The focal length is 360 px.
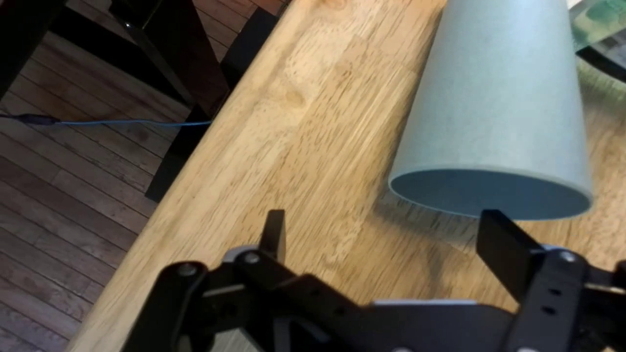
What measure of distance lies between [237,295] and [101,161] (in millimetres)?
1156

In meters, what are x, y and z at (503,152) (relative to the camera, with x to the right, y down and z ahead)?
(0.072, -0.010, 0.139)

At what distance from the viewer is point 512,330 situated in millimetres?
76

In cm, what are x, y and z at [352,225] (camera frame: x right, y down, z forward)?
(2.2, 2.7, 21.1)

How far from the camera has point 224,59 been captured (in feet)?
3.376

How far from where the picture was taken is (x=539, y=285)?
94 mm

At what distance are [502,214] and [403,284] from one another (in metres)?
0.082

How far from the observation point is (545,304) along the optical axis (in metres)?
0.087

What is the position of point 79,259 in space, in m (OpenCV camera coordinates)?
(-0.694, 0.238, 1.058)

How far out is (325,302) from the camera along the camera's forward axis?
0.087 m

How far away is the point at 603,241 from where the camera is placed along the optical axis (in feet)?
0.734

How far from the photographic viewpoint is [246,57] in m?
1.031

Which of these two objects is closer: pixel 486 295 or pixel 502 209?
pixel 502 209

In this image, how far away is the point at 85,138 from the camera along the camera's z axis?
108.5 cm

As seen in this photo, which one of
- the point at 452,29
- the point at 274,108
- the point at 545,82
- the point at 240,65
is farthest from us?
the point at 240,65

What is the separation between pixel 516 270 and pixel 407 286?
0.288 feet

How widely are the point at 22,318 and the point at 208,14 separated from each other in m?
1.051

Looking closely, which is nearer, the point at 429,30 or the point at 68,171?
the point at 429,30

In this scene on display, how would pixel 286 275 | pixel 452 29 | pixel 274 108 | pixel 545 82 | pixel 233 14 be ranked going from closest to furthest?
pixel 286 275, pixel 545 82, pixel 452 29, pixel 274 108, pixel 233 14

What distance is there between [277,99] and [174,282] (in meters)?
0.137

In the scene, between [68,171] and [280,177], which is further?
[68,171]

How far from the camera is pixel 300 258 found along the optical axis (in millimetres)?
206

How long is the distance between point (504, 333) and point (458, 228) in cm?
14.0
